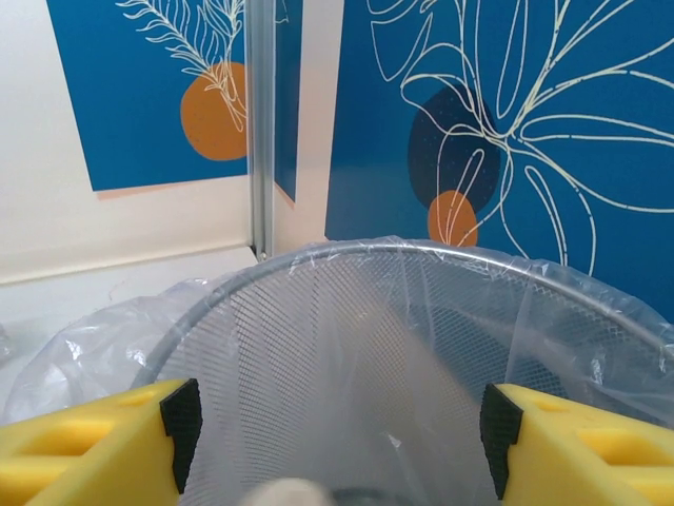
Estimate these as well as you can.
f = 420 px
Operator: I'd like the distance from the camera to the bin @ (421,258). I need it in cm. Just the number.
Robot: 27.5
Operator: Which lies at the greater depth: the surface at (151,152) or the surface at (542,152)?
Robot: surface at (151,152)
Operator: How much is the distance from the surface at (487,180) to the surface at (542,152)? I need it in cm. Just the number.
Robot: 5.0
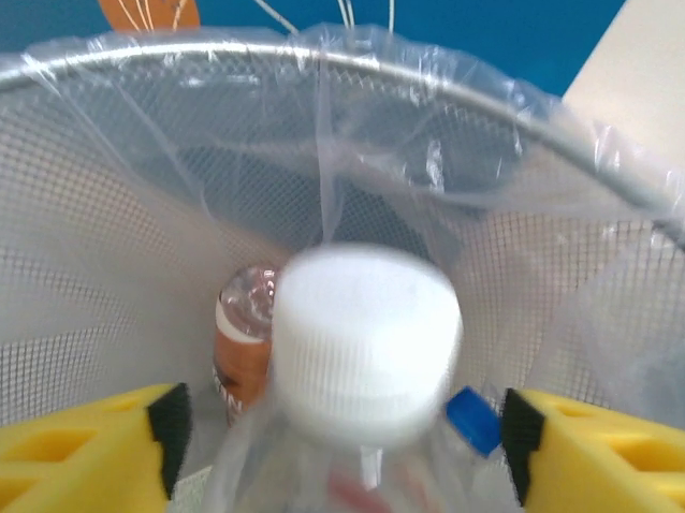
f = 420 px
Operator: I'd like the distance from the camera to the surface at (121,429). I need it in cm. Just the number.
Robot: 7.1
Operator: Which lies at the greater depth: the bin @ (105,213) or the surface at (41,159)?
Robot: bin @ (105,213)
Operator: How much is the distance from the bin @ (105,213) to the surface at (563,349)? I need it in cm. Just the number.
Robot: 19.3
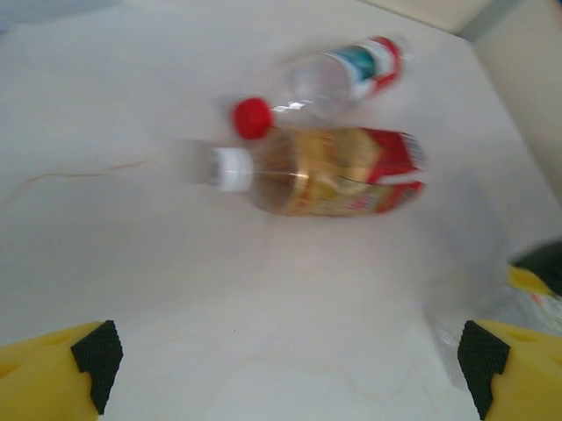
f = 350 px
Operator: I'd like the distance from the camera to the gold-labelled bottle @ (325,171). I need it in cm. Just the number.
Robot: 24.2
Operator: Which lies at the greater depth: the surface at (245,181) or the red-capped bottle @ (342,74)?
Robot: red-capped bottle @ (342,74)
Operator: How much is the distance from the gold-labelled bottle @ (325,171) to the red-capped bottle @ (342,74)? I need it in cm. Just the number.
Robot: 10.9
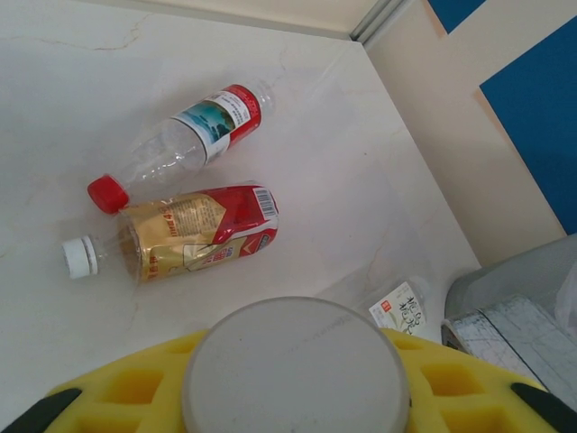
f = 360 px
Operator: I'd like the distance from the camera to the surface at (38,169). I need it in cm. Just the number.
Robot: 31.0
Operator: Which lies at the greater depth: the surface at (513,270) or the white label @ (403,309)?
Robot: surface at (513,270)
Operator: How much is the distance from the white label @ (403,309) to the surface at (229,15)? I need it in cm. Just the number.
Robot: 48.7
